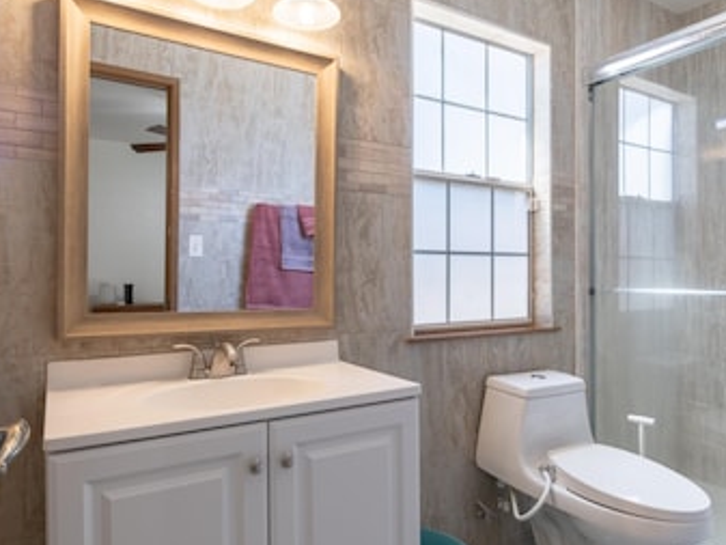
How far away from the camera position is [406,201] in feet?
5.94

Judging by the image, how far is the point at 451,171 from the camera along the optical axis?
6.61ft

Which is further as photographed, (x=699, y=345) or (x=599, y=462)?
(x=699, y=345)

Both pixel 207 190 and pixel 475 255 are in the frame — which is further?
pixel 475 255

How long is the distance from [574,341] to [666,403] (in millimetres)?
462

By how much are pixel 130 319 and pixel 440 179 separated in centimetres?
118

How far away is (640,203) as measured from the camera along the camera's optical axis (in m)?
2.21

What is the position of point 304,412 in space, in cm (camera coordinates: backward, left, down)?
(-116, 12, 31)

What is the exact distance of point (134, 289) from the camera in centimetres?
141

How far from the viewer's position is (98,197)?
1.37 meters

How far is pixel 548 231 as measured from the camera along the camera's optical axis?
7.09ft

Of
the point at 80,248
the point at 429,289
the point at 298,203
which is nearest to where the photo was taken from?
the point at 80,248

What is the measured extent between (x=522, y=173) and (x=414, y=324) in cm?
85

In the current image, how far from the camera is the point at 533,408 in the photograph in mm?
1819

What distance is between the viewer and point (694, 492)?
151 centimetres

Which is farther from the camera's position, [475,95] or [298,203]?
[475,95]

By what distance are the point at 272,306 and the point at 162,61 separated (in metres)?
0.74

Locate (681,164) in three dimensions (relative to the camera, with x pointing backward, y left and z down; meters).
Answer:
(-2.16, -1.38, -0.47)

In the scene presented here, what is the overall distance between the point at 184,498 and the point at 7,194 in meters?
0.82

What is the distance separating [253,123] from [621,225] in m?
1.63

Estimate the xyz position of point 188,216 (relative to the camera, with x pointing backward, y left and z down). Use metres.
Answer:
(-1.48, 0.48, -0.16)

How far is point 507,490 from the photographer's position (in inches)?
78.7

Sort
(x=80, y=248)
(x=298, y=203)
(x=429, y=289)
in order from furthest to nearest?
(x=429, y=289) → (x=298, y=203) → (x=80, y=248)
